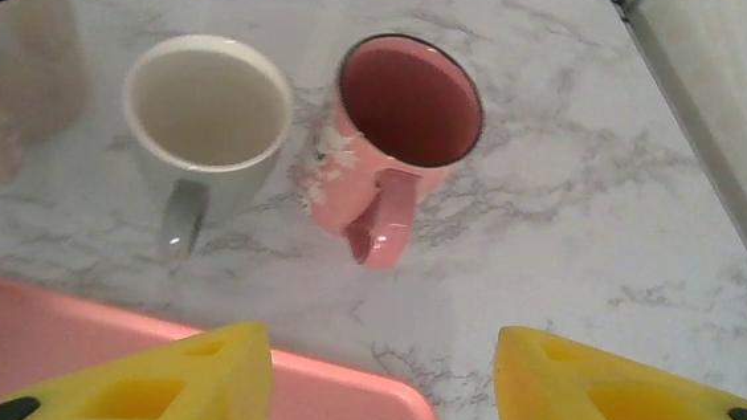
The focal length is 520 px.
Query: If you reflected this image in a mirror held along its side edge, would the reflection show the white mug near (209, 113) to the left or right of the pink mug near (403, 139)?
Result: right
Query: Would sliding the pink mug near (403, 139) a little rightward in the image bring it nearer to the white mug near (209, 113)?
Result: no
Query: For someone being photographed and looking back at this camera, is the tray near (90, 331) on their left or right?
Result: right
